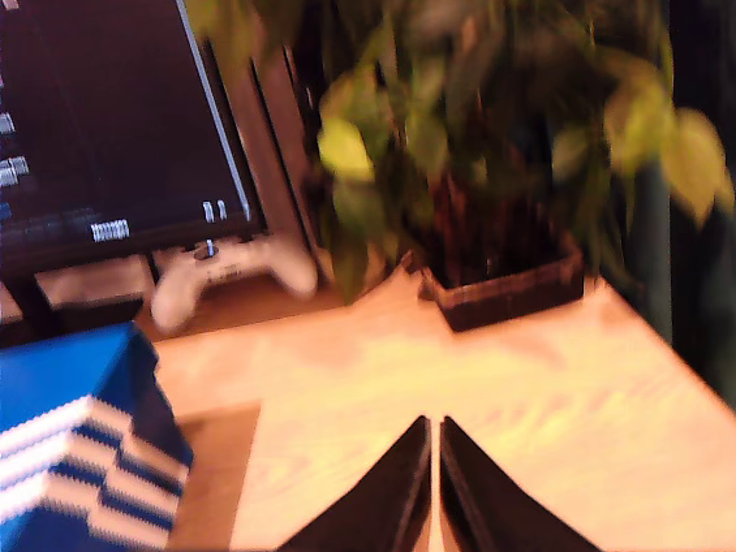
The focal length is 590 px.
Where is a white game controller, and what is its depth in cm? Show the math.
Position in the image: (267, 254)
Endpoints: (152, 298), (310, 258)
Size in the image = sqrt((310 - 152)**2 + (298 - 258)**2) = 163 px
Actual size ~ 15.3 cm
Depth = focal length * actual size / size in the image = 590 * 15.3 / 163 = 55.4 cm
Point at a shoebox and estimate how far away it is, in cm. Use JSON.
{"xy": [97, 456], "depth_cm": 29.7}
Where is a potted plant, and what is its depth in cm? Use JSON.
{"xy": [493, 123], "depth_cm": 42.7}
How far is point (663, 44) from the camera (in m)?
0.372
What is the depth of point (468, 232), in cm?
52.5
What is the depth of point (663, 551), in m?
0.303
